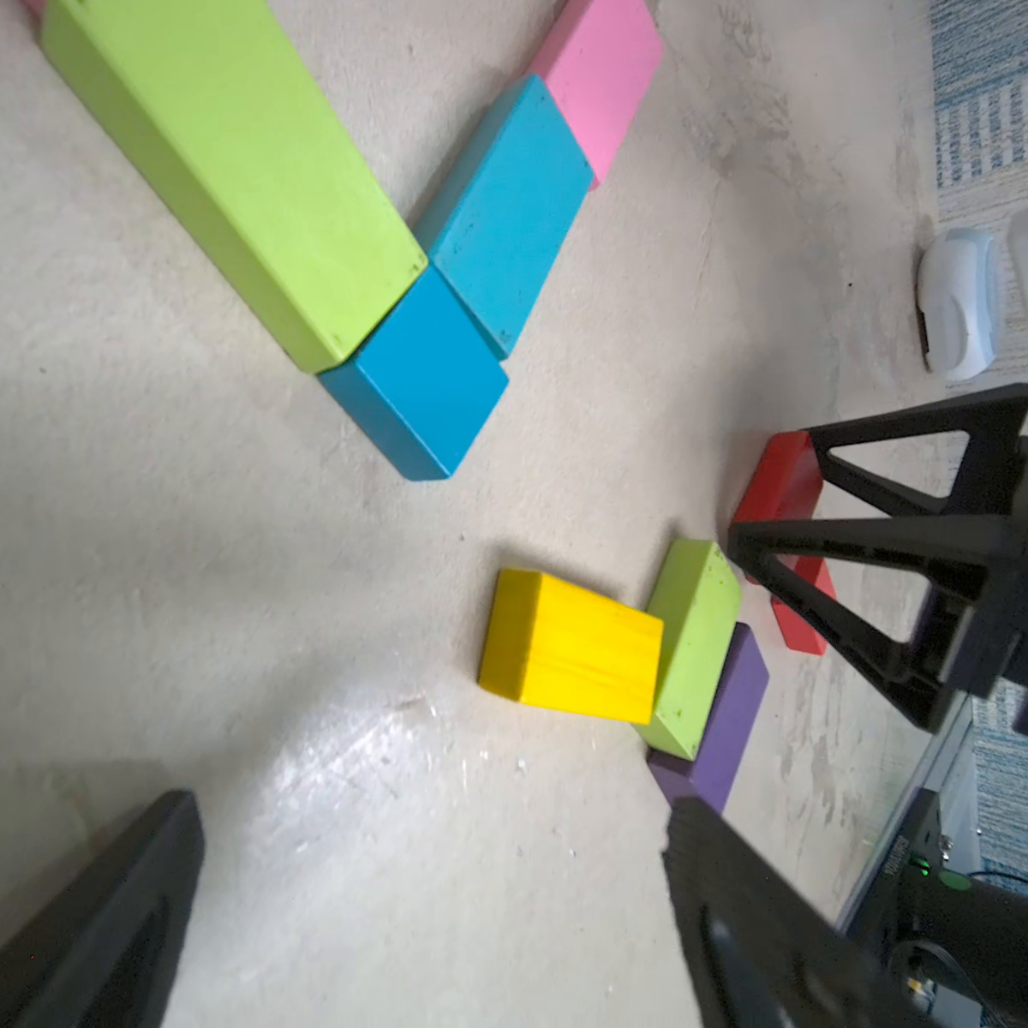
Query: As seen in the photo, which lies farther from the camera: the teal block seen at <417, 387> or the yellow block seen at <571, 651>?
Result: The yellow block, it's more distant.
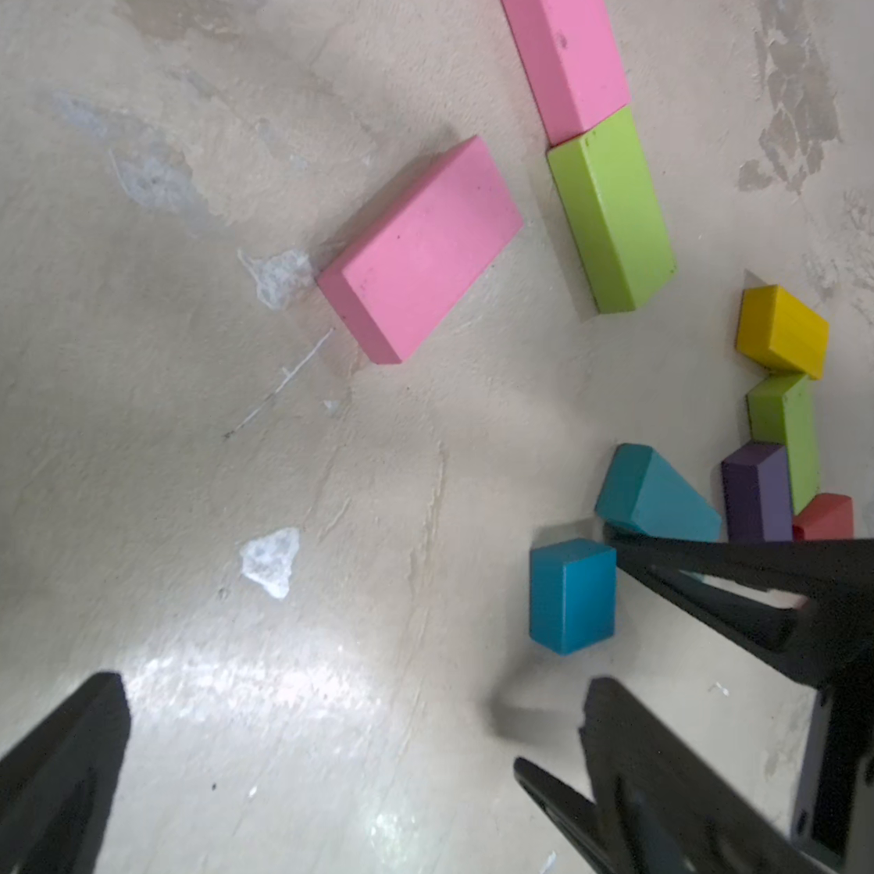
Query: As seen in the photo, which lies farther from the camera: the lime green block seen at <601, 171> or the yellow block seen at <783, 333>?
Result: The yellow block, it's more distant.
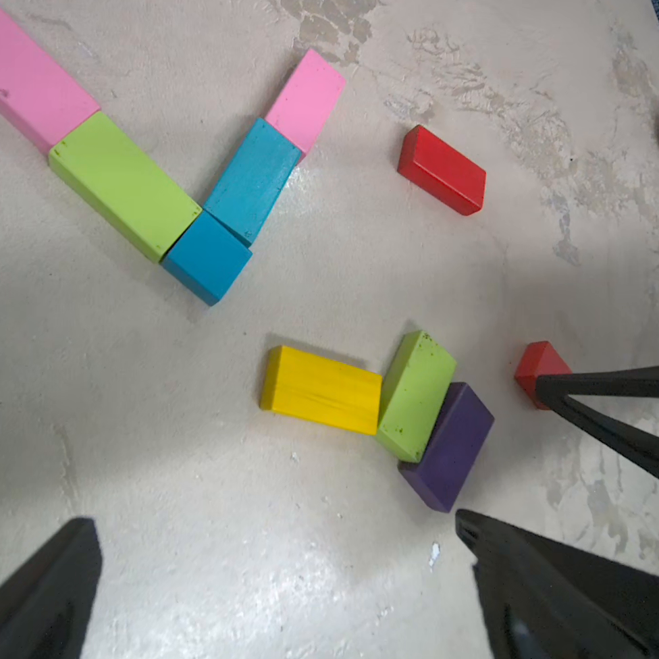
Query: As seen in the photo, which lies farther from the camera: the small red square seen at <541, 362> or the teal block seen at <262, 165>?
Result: The small red square, it's more distant.
